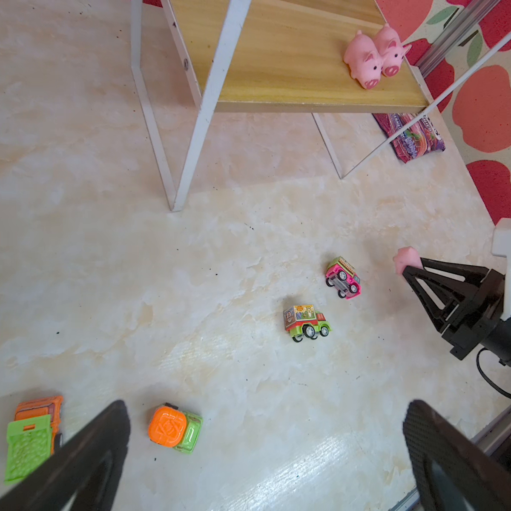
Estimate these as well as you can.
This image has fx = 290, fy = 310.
(1) Claim one: the pig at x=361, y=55 sits left of the orange car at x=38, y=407. Claim two: the pig sits right of the orange car. Which claim is true, the second claim or the first claim?
Solution: the second claim
(2) Hit the pig from its left side, as seen in the image: would it move toward the picture's middle?
Solution: no
(3) Would moving the gripper left in the camera's view bring it closer to the orange car?
Solution: yes
